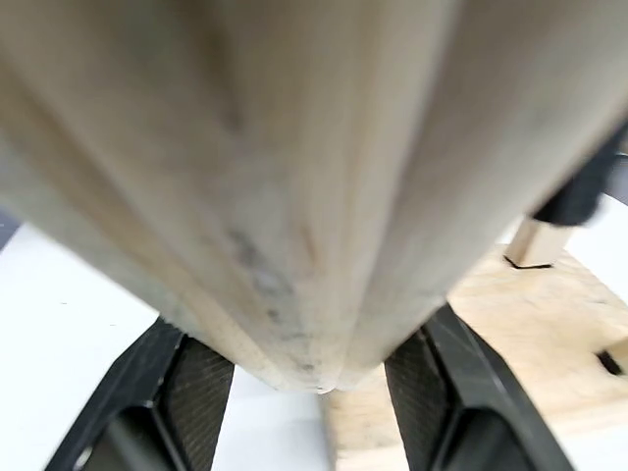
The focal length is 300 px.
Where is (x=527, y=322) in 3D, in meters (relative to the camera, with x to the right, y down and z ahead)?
(0.134, 0.042, 0.184)

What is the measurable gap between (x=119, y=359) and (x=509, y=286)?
22.7cm

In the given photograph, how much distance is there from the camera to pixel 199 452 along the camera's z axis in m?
0.07

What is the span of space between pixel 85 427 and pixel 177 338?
20 mm

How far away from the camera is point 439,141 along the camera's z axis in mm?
32

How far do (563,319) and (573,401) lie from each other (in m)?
0.06

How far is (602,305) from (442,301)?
219mm

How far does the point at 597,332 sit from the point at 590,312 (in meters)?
0.02

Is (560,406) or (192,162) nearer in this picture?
(192,162)

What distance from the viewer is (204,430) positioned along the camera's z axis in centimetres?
6.7

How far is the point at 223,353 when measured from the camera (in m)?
0.07

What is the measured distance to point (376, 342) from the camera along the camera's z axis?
0.223ft

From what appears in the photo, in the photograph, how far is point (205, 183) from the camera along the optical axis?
3.5cm

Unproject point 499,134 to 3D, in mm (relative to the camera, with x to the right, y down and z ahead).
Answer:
(20, -13, 32)

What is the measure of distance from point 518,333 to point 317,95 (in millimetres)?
205

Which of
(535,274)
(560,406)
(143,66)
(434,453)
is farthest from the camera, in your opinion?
(535,274)

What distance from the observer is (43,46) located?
26 mm

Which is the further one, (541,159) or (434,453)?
(434,453)

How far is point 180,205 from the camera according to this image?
37mm

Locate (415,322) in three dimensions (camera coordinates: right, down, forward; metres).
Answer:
(0.023, 0.015, 0.064)

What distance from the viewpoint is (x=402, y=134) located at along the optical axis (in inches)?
1.24

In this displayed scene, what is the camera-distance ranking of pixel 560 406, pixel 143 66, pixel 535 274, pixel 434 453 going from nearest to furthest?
pixel 143 66 → pixel 434 453 → pixel 560 406 → pixel 535 274

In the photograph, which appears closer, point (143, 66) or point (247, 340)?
point (143, 66)
